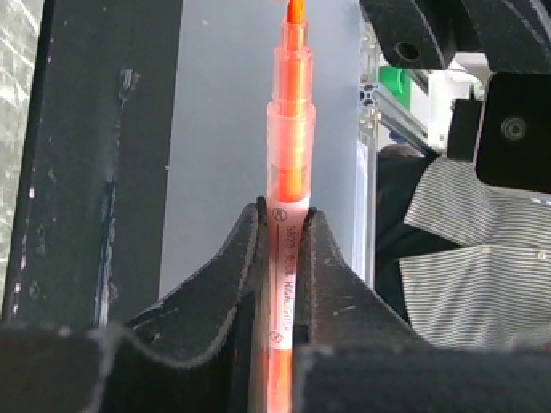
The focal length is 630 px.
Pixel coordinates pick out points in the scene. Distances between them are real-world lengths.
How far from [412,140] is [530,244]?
0.871ft

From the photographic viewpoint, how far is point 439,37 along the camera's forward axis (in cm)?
17.4

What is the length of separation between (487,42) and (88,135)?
0.291 metres

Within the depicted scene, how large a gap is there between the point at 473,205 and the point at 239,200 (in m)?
0.655

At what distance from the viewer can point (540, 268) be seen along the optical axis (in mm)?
1013

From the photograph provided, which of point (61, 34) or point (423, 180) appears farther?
point (423, 180)

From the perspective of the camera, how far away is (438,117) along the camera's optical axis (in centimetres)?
105.3

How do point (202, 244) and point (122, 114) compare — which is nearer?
point (122, 114)

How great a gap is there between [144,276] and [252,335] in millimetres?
374

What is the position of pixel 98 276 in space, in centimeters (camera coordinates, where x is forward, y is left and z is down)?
(40.7, 11.0, 4.3)

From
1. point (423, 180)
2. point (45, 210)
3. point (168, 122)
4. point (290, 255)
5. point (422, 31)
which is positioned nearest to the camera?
point (290, 255)

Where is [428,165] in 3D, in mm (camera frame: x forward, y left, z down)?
(1137, -282, -76)

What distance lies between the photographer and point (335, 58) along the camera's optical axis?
29.62 inches

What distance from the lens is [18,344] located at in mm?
35

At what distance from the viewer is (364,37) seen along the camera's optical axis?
83.6 centimetres

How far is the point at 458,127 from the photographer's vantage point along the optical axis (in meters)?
0.219

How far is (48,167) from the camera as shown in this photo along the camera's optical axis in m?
0.372

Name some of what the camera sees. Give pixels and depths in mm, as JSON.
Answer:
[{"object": "orange pen", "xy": [289, 136], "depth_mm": 128}]
